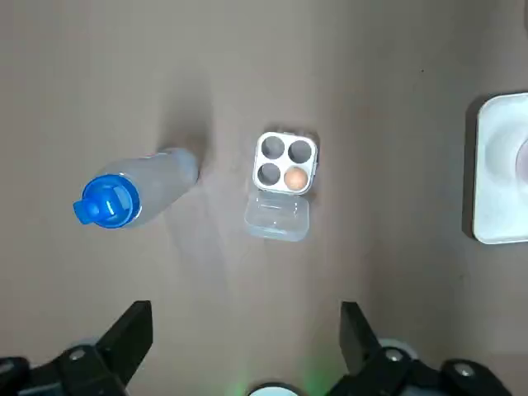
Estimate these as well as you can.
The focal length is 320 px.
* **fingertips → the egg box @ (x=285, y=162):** 0.42 m
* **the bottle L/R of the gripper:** left
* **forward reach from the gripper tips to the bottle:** 0.22 m
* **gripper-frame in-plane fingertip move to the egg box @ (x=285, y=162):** right by 0.04 m, up by 0.07 m
